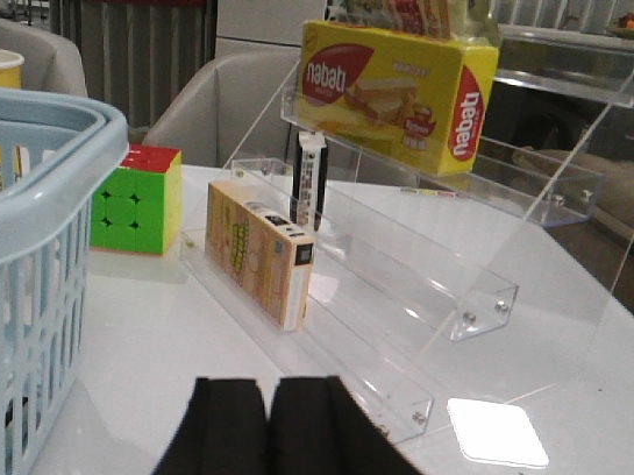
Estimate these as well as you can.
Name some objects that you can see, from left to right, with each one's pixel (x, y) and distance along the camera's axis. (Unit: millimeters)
1. rubik's cube: [139, 207]; 573 mm
2. gray chair: [207, 120]; 1035 mm
3. orange cardboard box: [270, 256]; 475 mm
4. yellow nabati box: [421, 103]; 429 mm

